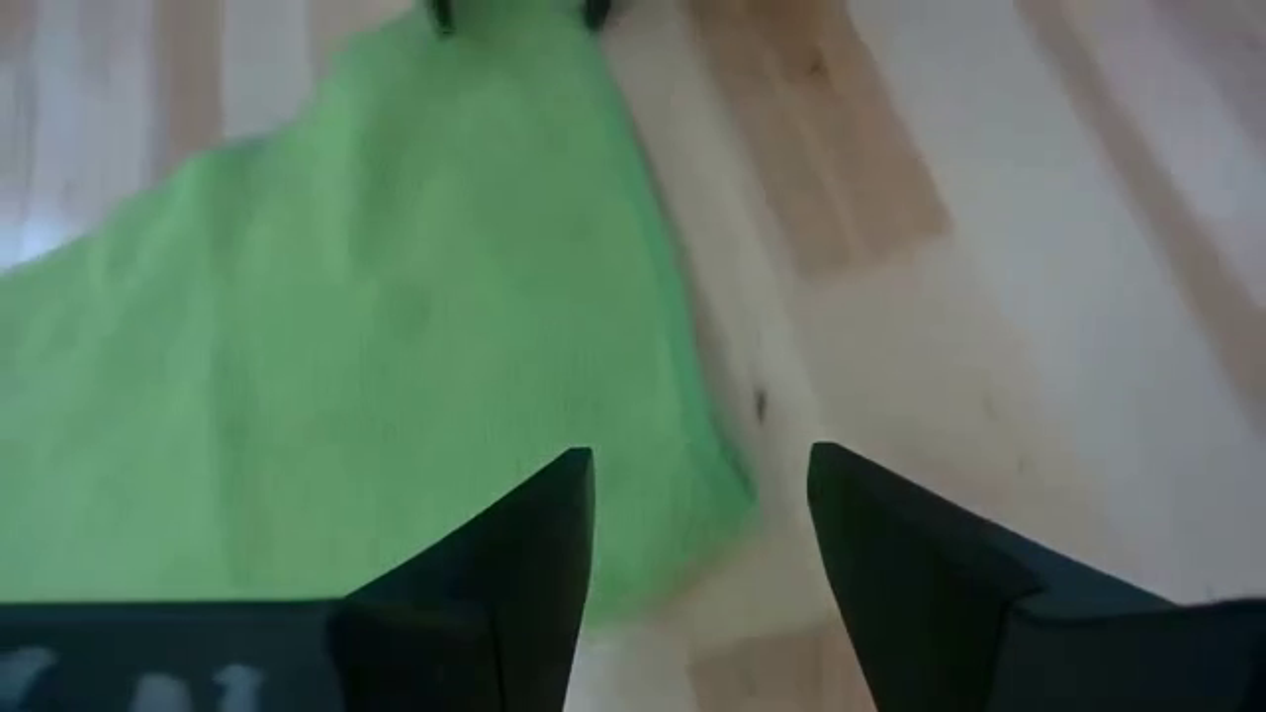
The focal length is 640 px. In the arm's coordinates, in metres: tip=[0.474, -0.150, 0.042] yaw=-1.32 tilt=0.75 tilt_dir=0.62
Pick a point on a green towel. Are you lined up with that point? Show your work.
Green towel: at (370, 315)
Going straight down, the gripper lands at: (740, 503)
Error right in the image ≈ -0.108 m
Error up in the image ≈ 0.060 m
Image right, in the arm's axes = (cos(yaw), sin(yaw)) = (cos(-1.32), sin(-1.32)) = (0.248, -0.969)
Image up, in the arm's axes = (-sin(yaw), cos(yaw)) = (0.969, 0.248)
Move = error right × image right + error up × image up = -0.108 × (0.248, -0.969) + 0.060 × (0.969, 0.248) = (0.031, 0.120) m
Goal = tip + move = (0.474, -0.150) + (0.031, 0.120) = (0.505, -0.030) m
Distance to move = √(0.031² + 0.120²) = 0.124 m
Lined up (within 0.02 m)? 0.124 ≥ 0.02, so no
